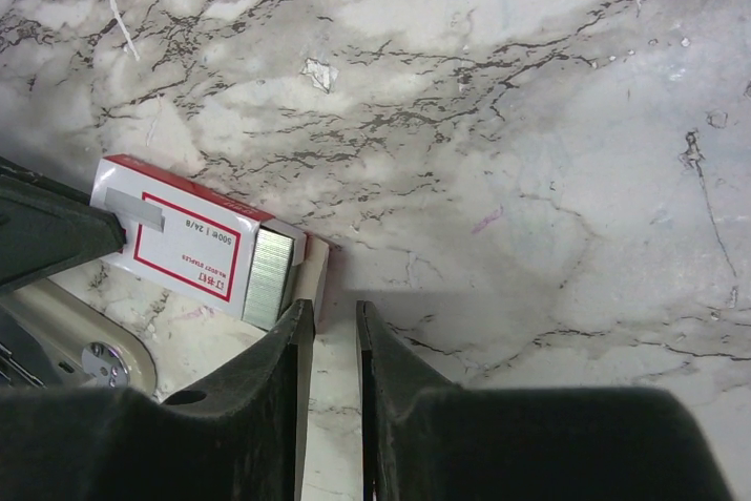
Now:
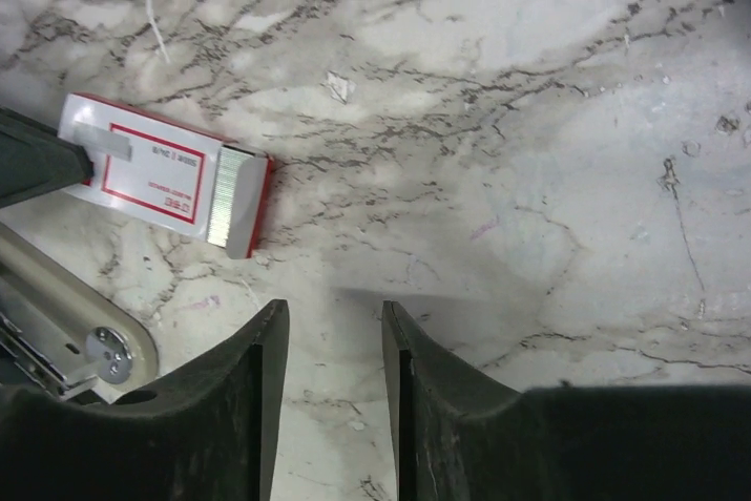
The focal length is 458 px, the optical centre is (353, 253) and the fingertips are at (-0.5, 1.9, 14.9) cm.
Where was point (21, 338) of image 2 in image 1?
[12, 360]
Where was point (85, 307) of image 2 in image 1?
[77, 322]
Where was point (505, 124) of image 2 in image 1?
[504, 104]
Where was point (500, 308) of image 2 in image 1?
[509, 305]
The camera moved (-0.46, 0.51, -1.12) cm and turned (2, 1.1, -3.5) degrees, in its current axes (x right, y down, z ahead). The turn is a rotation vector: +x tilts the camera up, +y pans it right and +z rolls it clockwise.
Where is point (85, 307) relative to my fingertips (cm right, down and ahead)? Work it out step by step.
In image 1: (77, 322)
Lens distortion: small
Without the rotation = (77, 322) rotated by (-2, -1.1, 3.5) degrees = (59, 322)
Shift in x = 59 - 85 = -26 px
Pixels from centre = 59 - 353 = -294 px
Depth = (focal length * move right - pixels from centre * move ahead) / shift = (458 * (-0.46) - (-294) * (-1.12)) / (-26) = (-210.68 - 329.28) / (-26) = -539.96 / (-26) = 20.8 cm
Right of the camera = (x - centre x) * depth / focal length = (85 - 353) * 20.8 / 458 = -12.2 cm
Down from the camera = (y - centre y) * depth / focal length = (307 - 253) * 20.8 / 458 = 2.5 cm
From the fingertips = (right, down, depth) - fingertips = (-12.2, 2.5, 20.8) - (-0.5, 1.9, 14.9) = (-11.7, 0.6, 5.9) cm
Would the fingertips close on that exact spot? no
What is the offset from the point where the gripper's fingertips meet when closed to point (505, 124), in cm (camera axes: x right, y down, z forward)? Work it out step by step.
In image 1: (504, 104)
Lens distortion: small
Without the rotation = (504, 104) rotated by (-2, -1.1, 3.5) degrees = (501, 131)
Shift in y = 131 - 124 = 7 px, too small to triangulate
Depth by eye ≈ 13.2 cm
Right of the camera = (x - centre x) * depth / focal length = (505 - 353) * 13.2 / 458 = 4.4 cm
Down from the camera = (y - centre y) * depth / focal length = (124 - 253) * 13.2 / 458 = -3.7 cm
From the fingertips = (right, down, depth) - fingertips = (4.4, -3.7, 13.2) - (-0.5, 1.9, 14.9) = (4.9, -5.6, -1.7) cm
Would the fingertips close on that exact spot? no
